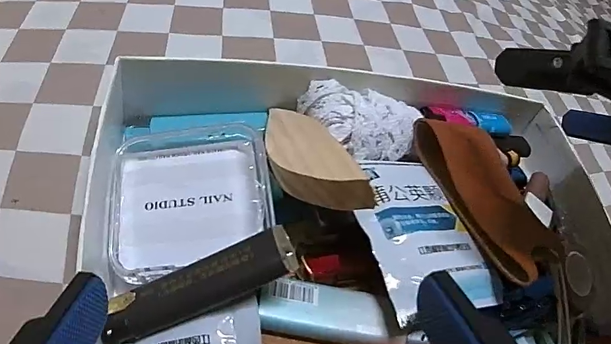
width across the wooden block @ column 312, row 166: 32 millimeters.
